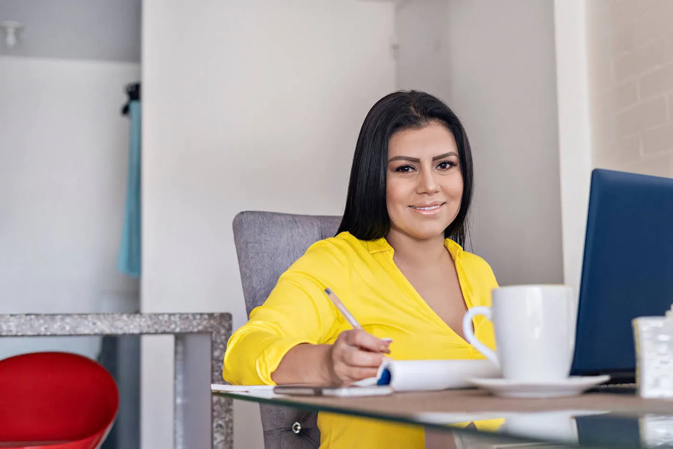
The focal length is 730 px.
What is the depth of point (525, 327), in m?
0.724
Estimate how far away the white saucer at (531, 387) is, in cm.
70.3
